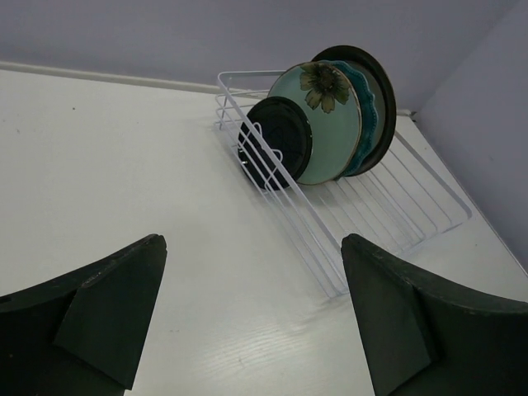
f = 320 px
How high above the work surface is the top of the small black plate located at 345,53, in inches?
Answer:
Its top is 8.8 inches up.
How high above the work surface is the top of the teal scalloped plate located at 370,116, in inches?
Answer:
It reaches 8.0 inches.
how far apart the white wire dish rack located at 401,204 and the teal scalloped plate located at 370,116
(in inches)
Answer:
About 10.7 inches.
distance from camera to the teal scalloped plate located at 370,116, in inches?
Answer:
18.8 inches, roughly.
